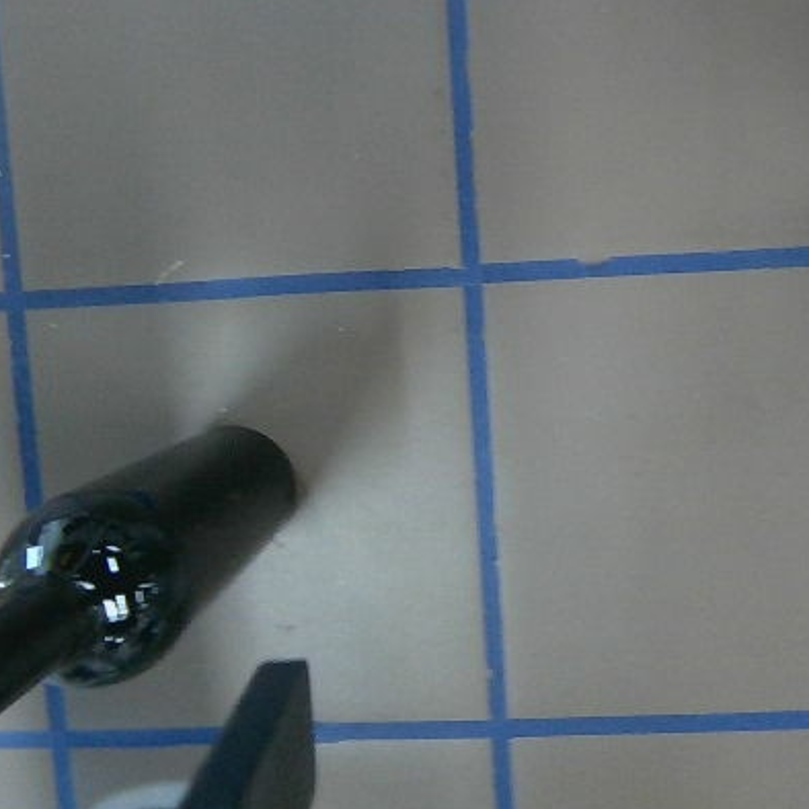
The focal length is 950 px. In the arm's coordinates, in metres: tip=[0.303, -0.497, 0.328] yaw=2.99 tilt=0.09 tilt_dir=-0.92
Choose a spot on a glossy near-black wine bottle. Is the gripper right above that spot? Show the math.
Glossy near-black wine bottle: at (105, 571)
Spot straight below the gripper: (590, 418)
Gap right in the picture: about -0.167 m
Gap up in the picture: about -0.031 m
Picture right, in the arm's axes = (cos(yaw), sin(yaw)) = (cos(2.99), sin(2.99)) = (-0.989, 0.151)
Picture up, in the arm's axes = (-sin(yaw), cos(yaw)) = (-0.151, -0.989)
Move = gap right * picture right + gap up * picture up = -0.167 * (-0.989, 0.151) + (-0.031) * (-0.151, -0.989) = (0.170, 0.005) m
Target = tip + move = (0.303, -0.497) + (0.170, 0.005) = (0.473, -0.492) m
Length of the move = sqrt(0.170^2 + 0.005^2) = 0.170 m
Lined up (within 0.02 m)? 0.170 >= 0.02, so no
